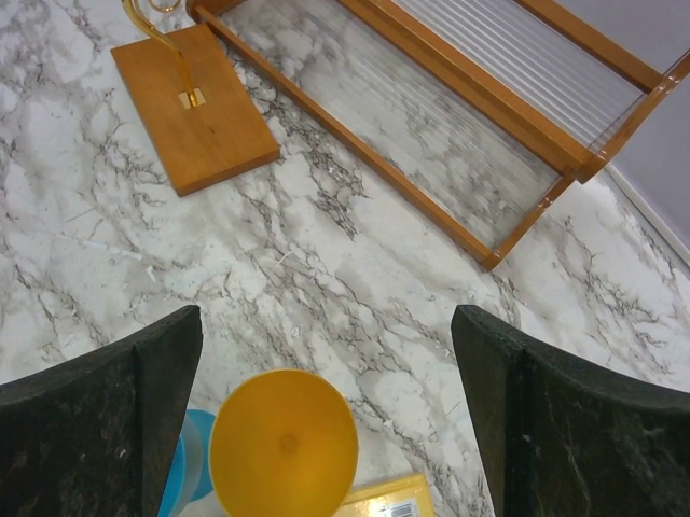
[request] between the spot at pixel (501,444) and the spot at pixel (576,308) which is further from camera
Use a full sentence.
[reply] Seen from the camera, of the spot at pixel (501,444) and the spot at pixel (576,308) the further one is the spot at pixel (576,308).
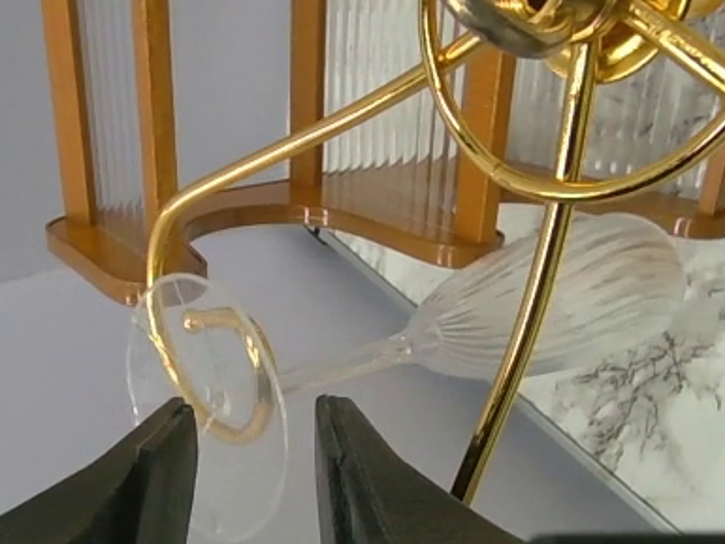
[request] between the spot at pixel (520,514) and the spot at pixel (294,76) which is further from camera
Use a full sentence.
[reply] Seen from the camera, of the spot at pixel (520,514) and the spot at pixel (294,76) the further one is the spot at pixel (520,514).
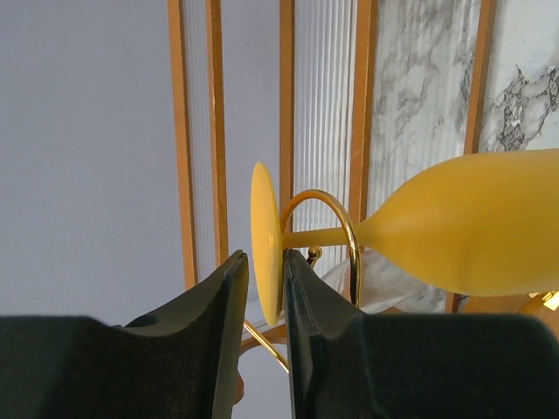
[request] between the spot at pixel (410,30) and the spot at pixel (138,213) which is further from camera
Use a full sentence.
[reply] Seen from the camera, of the spot at pixel (410,30) and the spot at pixel (138,213) the further one is the spot at pixel (138,213).
